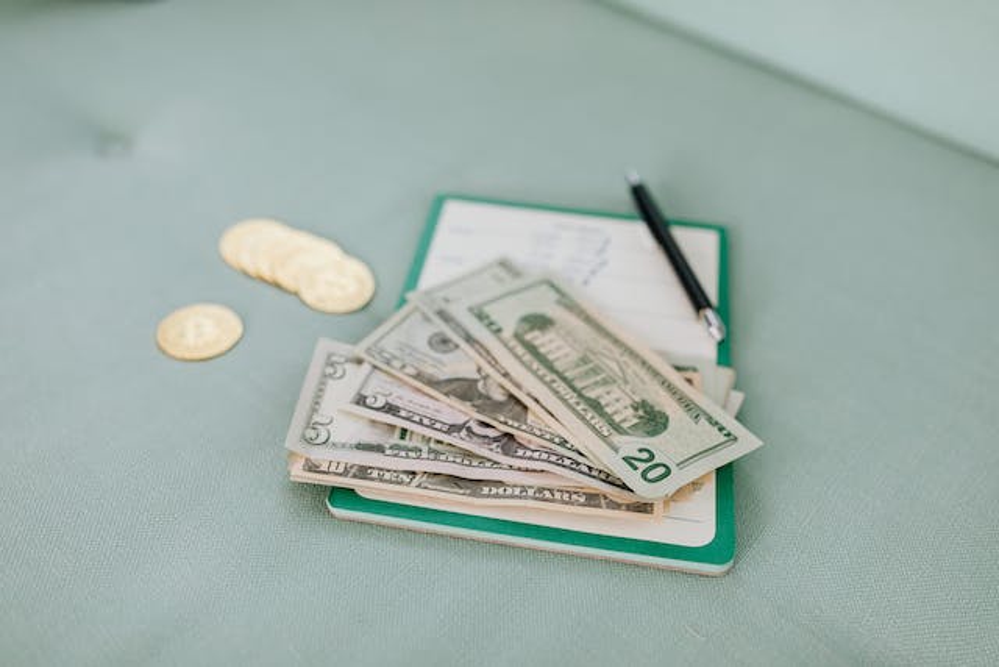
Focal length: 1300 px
The us dollar bill at pixel (467, 489), the stack of banknotes at pixel (511, 405): bigger?
In real life, the stack of banknotes.
how long is the thing, the gold coin at pixel (199, 331)
Give it in inches.
I'd put the gold coin at pixel (199, 331) at 1.6 in.
Give the depth of the stack of banknotes at pixel (511, 405) relative to the camera. Give it in inches.
That's 21.9 in.
please estimate depth for the gold coin at pixel (199, 331)
Give it in inches.
About 23.6 in from the camera.
